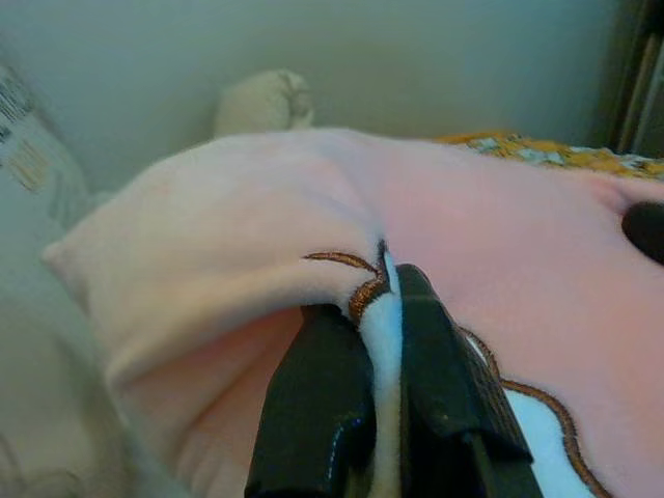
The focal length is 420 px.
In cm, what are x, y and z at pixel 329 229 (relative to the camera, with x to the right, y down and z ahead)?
(-0.2, -0.4, 8.4)

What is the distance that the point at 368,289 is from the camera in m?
0.069

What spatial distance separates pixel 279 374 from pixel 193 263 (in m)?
0.046

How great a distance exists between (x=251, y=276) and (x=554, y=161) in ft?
4.238

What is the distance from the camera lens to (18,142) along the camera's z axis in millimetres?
613

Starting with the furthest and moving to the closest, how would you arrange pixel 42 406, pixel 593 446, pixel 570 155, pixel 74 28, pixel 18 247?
pixel 570 155, pixel 74 28, pixel 18 247, pixel 42 406, pixel 593 446

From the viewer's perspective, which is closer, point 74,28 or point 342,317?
point 342,317

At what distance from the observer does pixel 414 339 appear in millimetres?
66

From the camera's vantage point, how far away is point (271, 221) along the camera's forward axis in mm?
92

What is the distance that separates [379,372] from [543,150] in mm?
1401

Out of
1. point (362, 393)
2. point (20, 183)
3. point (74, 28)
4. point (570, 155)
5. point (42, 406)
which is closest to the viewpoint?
point (362, 393)

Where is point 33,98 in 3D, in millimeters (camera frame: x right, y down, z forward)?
(-657, -328, 918)

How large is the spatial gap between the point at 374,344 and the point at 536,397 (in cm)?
4.7

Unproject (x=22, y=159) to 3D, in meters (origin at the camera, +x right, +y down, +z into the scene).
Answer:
(-0.435, -0.125, 0.586)

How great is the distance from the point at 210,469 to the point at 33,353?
0.947ft

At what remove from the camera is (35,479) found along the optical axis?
0.250 meters

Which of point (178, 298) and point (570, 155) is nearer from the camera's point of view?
point (178, 298)

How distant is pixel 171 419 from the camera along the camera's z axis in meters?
0.108

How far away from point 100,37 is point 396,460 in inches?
44.04

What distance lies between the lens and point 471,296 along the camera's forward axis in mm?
118

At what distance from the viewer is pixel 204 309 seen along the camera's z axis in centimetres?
8.9

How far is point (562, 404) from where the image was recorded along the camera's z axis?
9.0cm

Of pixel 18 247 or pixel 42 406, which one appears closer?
pixel 42 406
